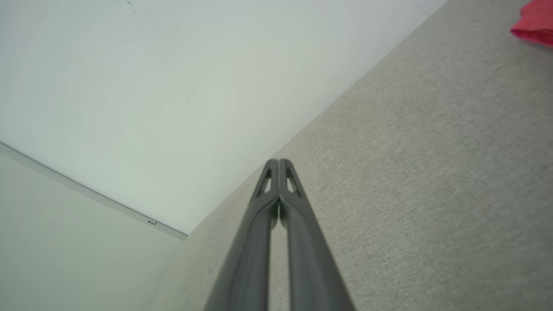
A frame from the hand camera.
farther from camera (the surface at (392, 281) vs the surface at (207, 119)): the surface at (207, 119)
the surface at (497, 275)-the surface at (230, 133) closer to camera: the surface at (497, 275)
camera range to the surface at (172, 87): 23.9 inches
